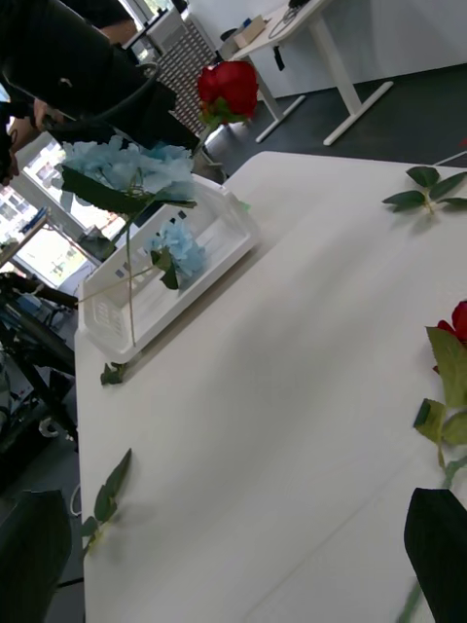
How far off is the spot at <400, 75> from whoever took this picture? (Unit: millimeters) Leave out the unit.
2517
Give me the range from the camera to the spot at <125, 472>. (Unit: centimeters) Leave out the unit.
54.9
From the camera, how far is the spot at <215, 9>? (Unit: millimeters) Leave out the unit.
3460
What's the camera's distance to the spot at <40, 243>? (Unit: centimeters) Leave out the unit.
427.6
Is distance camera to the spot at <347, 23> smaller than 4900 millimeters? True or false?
True
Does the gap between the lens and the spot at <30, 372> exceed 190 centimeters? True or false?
False
